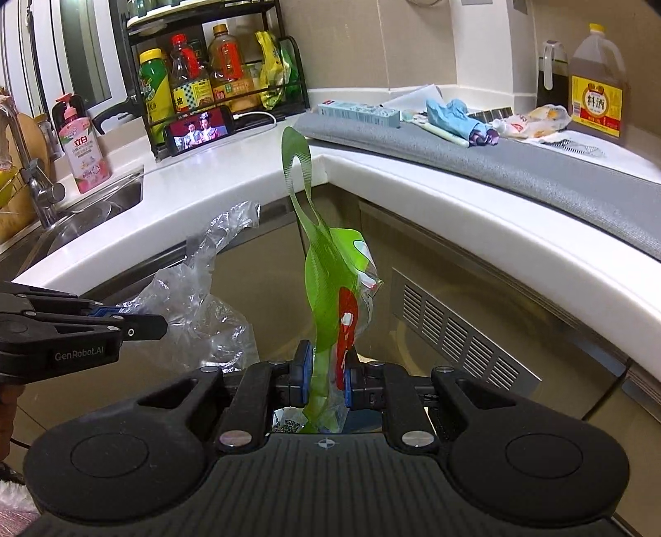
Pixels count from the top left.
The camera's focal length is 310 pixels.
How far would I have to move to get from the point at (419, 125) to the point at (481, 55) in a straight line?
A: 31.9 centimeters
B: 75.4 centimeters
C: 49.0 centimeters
A
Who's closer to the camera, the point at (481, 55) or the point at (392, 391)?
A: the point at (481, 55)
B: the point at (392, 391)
B
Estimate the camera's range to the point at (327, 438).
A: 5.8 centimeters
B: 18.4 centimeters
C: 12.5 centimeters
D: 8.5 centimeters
A
